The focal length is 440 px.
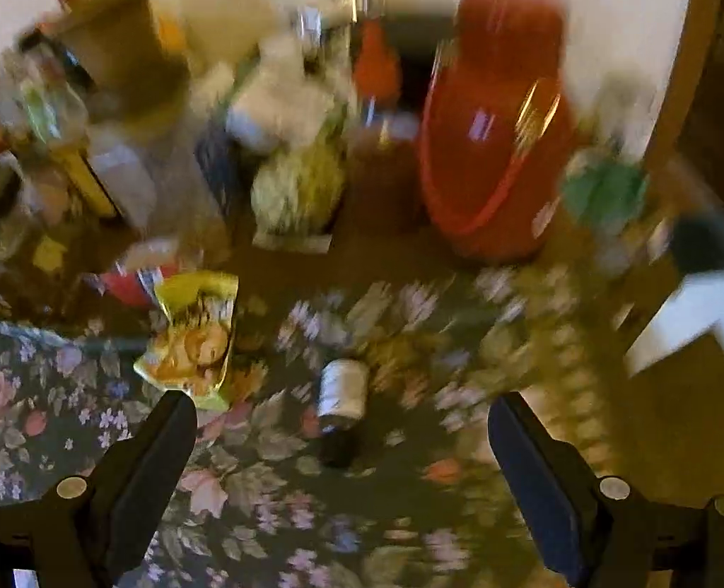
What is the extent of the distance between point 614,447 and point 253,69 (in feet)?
1.53

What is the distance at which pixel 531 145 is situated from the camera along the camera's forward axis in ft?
0.80

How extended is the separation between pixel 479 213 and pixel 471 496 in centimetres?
18.4

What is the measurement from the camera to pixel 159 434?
0.09 metres

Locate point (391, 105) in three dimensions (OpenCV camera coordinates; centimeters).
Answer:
(2.2, -13.6, 29.5)

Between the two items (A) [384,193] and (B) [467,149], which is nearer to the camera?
(B) [467,149]

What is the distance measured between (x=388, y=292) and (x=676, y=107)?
26.69 inches

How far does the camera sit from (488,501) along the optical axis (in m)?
0.24

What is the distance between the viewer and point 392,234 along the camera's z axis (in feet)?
1.19

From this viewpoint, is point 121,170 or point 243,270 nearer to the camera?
point 121,170

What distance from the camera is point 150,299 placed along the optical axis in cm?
32.1

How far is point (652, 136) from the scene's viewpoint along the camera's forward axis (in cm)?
63.0

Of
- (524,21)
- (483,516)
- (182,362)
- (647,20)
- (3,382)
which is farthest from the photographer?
(647,20)

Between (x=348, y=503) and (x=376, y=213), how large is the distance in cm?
22.3

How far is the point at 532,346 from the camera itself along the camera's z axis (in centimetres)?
29.2

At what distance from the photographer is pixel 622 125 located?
1.746 ft

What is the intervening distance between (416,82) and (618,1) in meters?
0.45

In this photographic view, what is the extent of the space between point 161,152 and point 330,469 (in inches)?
10.26

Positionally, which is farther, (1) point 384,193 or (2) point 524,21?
(1) point 384,193

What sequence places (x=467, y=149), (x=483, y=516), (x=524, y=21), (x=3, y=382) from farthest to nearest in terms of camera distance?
(x=3, y=382) > (x=467, y=149) > (x=483, y=516) > (x=524, y=21)

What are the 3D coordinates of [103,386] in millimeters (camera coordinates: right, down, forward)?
(-212, 77, 309)

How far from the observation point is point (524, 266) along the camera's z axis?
0.32 meters

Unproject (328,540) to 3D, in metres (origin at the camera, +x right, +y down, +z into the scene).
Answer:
(-0.019, 0.150, 0.236)
